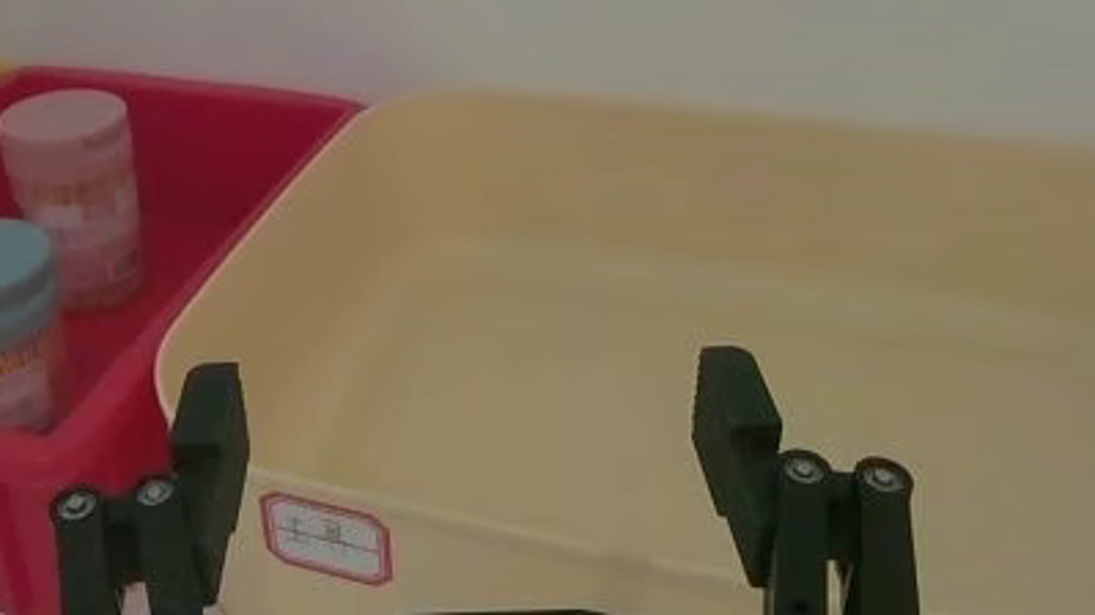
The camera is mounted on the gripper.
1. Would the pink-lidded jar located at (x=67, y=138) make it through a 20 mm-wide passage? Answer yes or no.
No
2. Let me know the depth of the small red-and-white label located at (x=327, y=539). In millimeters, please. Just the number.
248
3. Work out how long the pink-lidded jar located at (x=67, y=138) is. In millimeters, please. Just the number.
87
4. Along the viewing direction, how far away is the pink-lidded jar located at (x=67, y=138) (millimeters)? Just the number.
404
